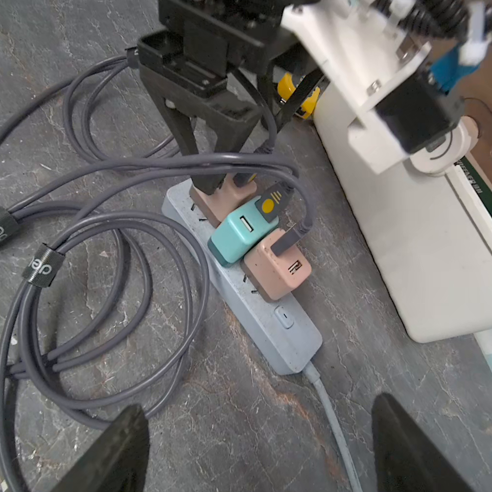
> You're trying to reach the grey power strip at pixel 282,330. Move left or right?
right
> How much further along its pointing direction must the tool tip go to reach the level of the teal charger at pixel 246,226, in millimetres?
approximately 153 mm
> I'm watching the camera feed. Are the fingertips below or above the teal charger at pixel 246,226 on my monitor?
below
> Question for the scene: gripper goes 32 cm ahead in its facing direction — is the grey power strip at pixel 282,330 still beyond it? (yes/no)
no
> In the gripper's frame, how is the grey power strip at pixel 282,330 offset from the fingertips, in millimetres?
right: 21 mm, down: 89 mm, forward: 146 mm
